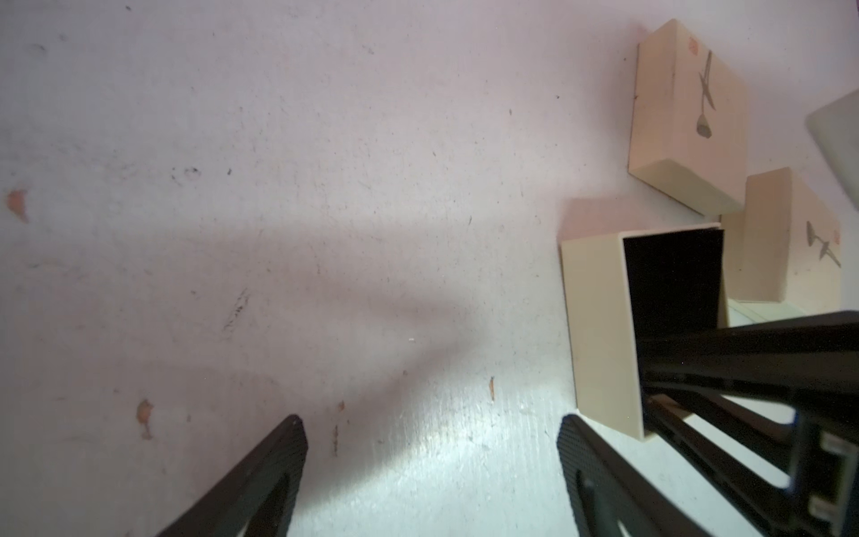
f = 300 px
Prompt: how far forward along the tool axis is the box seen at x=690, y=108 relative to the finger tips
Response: About 5.4 inches.

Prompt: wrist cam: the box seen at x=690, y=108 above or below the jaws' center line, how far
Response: Up: 3.3 inches.

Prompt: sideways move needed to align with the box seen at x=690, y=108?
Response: Right: 6.2 inches.

